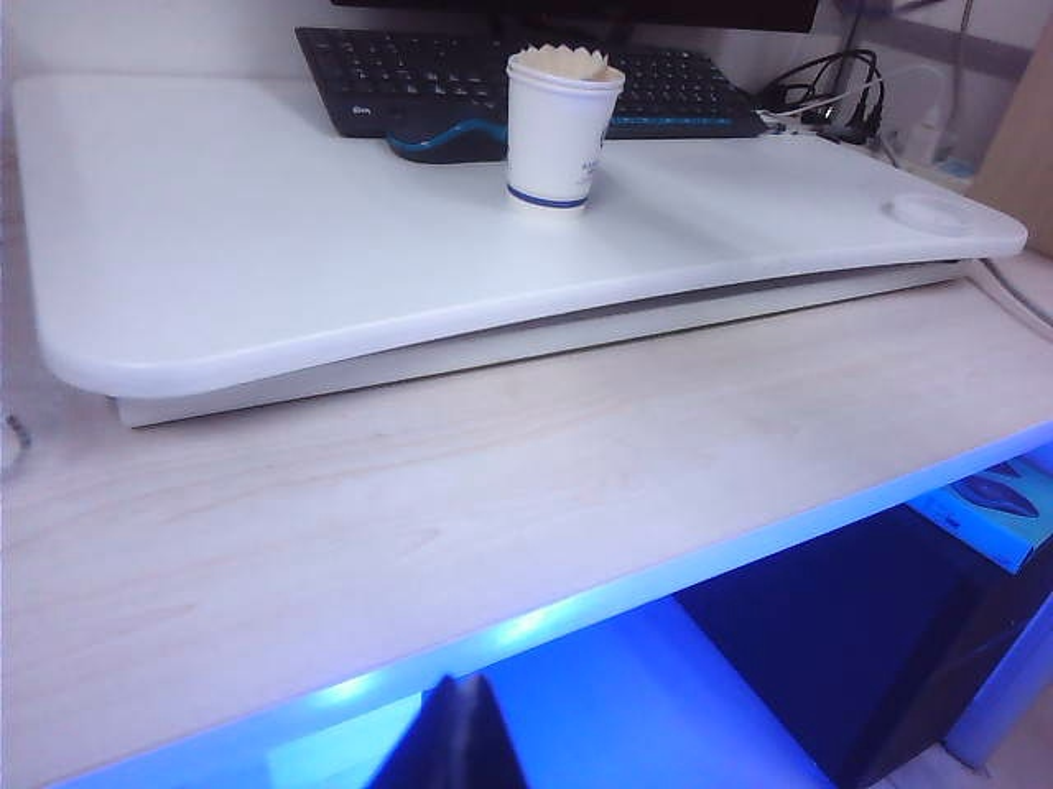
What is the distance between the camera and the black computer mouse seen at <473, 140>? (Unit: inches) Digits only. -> 22.4
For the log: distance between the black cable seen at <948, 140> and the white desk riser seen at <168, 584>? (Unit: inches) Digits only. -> 42.2
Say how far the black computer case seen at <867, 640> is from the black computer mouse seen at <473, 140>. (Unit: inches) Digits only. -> 31.6
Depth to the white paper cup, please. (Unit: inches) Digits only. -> 18.1
